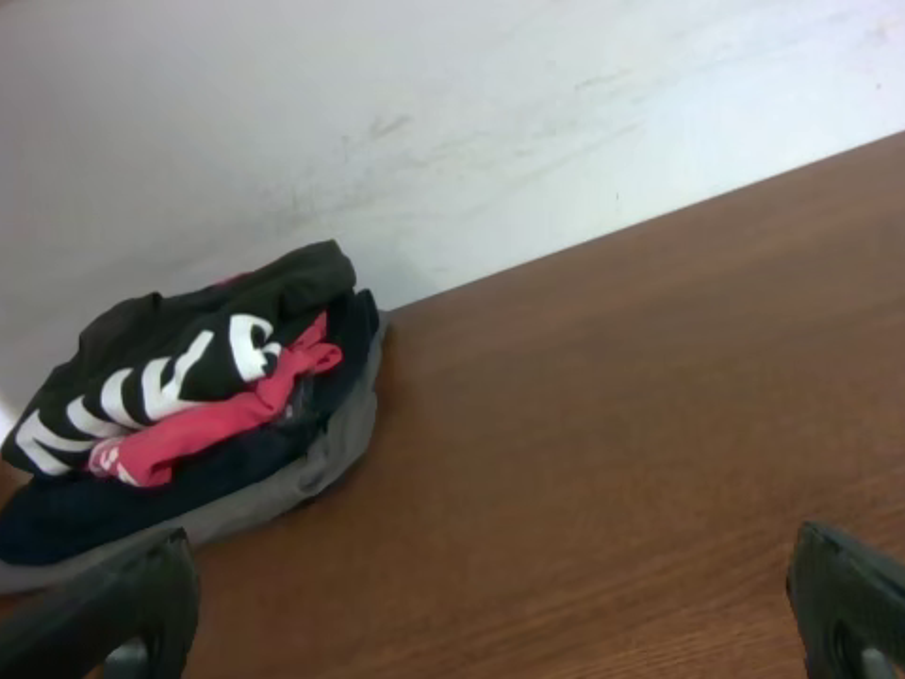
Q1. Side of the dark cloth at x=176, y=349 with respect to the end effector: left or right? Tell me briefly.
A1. Looks like left.

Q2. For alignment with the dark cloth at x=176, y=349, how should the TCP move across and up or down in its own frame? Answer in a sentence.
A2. Move 8.6 inches to the left and 4.5 inches down.

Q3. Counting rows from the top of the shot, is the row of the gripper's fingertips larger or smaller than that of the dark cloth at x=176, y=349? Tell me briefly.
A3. The row number is larger for the gripper's fingertips.

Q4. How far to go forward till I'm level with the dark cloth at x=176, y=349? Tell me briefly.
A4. 11.7 inches in the pointing direction.

